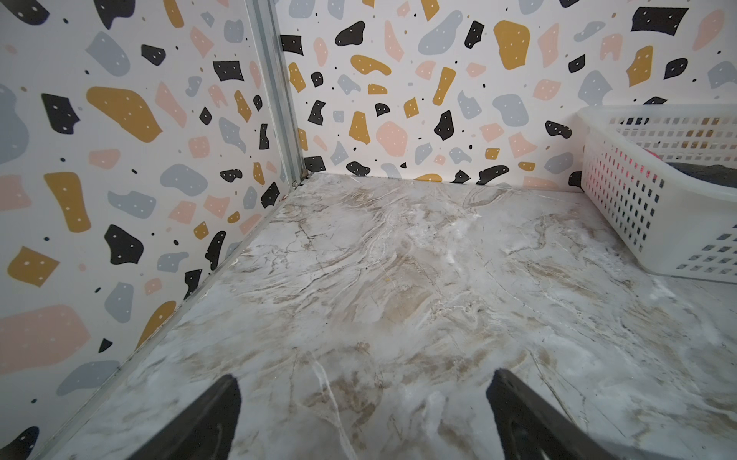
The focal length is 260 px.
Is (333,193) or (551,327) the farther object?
(333,193)

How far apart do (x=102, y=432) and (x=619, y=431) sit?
14.20 inches

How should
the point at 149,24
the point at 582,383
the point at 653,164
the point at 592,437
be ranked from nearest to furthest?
the point at 592,437 < the point at 582,383 < the point at 653,164 < the point at 149,24

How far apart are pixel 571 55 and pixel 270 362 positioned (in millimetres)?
512

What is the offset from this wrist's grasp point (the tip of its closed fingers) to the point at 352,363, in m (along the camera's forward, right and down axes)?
(0.122, -0.009, 0.043)

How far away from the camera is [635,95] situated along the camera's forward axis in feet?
1.187

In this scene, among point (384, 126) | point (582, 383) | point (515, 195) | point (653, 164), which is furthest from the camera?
point (384, 126)

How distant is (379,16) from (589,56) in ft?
0.961

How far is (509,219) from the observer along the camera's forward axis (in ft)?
1.178

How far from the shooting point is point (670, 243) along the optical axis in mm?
241

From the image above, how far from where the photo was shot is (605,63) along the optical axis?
0.352 m

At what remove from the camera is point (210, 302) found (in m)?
0.274

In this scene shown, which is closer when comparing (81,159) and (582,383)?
(582,383)

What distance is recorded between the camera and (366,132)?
0.478 meters

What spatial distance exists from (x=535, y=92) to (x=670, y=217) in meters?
0.245

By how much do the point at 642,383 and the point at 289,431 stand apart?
0.262 meters

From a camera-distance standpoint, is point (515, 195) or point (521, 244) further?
point (515, 195)

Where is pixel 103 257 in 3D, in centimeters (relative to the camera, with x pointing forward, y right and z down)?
(25.3, -25.5, 1.3)

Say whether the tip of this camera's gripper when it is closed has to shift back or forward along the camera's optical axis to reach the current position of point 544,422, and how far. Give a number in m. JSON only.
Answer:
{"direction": "back", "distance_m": 0.025}

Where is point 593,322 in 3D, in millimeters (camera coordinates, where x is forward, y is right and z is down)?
(233, 207, 67)

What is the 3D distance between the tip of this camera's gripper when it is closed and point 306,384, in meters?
0.131

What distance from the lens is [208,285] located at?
30.7 cm

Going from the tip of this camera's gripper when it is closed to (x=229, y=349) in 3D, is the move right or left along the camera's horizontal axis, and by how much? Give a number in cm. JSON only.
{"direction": "left", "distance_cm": 11.9}

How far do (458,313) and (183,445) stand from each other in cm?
22.7

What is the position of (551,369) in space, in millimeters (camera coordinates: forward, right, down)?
(204, 147, 93)

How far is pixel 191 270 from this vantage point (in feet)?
1.138

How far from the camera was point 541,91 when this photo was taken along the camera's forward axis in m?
0.384
